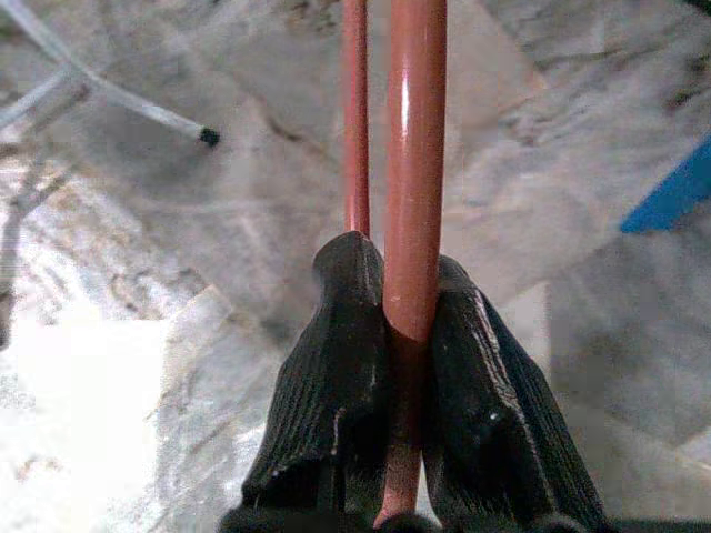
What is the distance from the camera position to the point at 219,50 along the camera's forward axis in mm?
857

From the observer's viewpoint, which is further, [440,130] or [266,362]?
[266,362]

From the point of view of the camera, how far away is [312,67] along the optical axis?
0.841 m

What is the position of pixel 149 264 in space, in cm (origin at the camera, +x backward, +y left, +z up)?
(-73.7, 33.6, -0.3)

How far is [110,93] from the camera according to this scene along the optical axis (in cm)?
73.6

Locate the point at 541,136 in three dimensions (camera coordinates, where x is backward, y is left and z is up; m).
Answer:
(-0.787, -0.326, 0.222)

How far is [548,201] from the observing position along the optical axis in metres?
0.749

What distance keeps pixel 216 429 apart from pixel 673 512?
2.053ft

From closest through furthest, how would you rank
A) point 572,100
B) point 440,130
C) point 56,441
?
point 440,130, point 56,441, point 572,100

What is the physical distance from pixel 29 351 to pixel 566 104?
982 millimetres

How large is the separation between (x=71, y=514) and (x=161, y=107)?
0.665m

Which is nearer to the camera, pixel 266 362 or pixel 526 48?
pixel 266 362

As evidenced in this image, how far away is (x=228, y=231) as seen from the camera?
751mm

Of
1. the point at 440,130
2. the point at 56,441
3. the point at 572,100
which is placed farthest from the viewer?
the point at 572,100

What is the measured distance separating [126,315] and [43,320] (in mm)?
132

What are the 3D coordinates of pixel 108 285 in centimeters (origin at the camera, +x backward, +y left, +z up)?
(-72.9, 39.8, -3.7)

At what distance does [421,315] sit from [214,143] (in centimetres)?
81.3

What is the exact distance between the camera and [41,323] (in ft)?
2.339

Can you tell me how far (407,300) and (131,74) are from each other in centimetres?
96.1

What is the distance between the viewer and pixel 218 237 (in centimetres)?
74.9

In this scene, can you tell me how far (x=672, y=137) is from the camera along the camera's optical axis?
0.786 metres

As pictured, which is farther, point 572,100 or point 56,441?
point 572,100

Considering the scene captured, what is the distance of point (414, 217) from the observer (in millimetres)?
63
